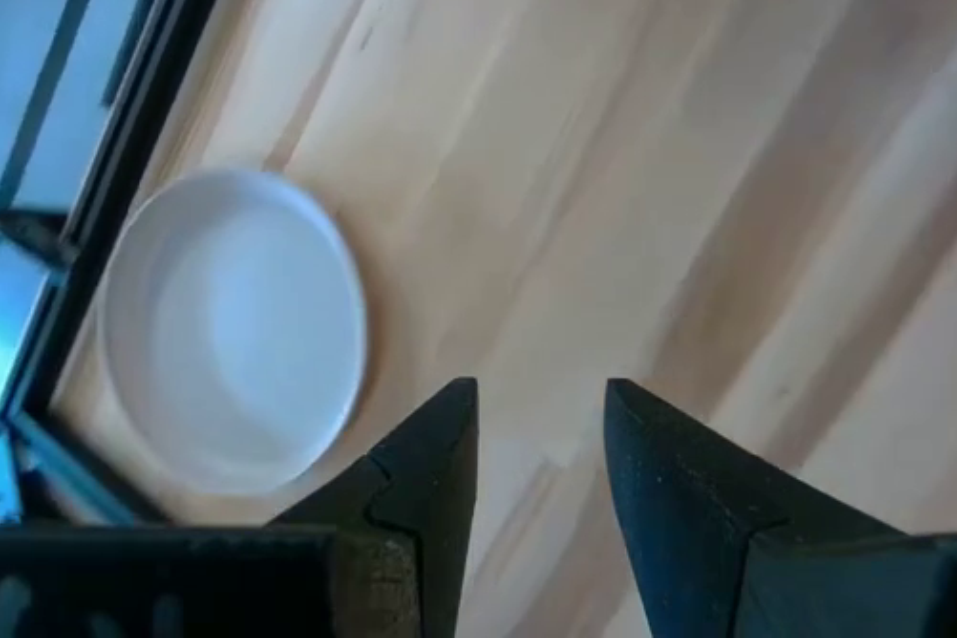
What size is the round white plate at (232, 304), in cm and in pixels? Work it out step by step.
Physical size: about 18.7 cm
Edge pixels: (232, 170), (232, 491)
Size in pixels = 491 - 170 = 321 px
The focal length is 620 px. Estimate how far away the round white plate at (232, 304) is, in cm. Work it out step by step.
Depth = focal length * physical size / size in pixels = 620 * 18.7 / 321 = 36.1 cm
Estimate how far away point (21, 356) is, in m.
0.409
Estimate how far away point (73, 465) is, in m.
0.393
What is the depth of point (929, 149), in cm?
25.6
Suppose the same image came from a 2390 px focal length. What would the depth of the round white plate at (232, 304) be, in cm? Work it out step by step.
Depth = focal length * physical size / size in pixels = 2390 * 18.7 / 321 = 139.2 cm
